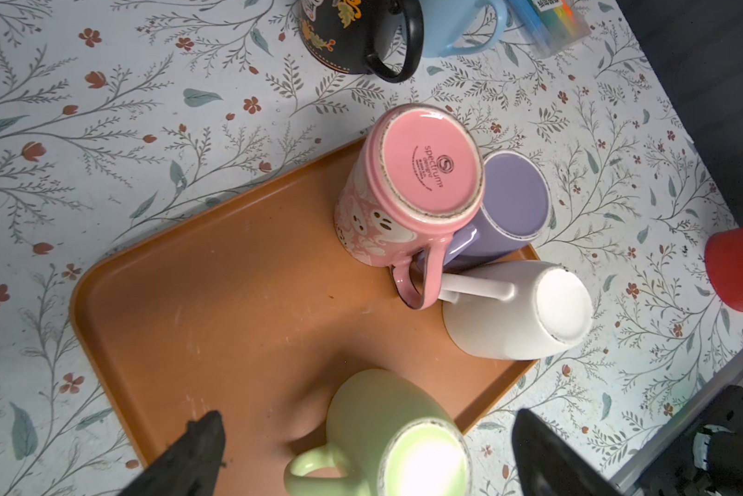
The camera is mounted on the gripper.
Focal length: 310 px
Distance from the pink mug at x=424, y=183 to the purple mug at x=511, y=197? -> About 9.6cm.
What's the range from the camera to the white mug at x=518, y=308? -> About 22.4cm.
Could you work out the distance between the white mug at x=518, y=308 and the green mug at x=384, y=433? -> About 12.4cm.
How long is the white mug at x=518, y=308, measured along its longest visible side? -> About 11.7cm.
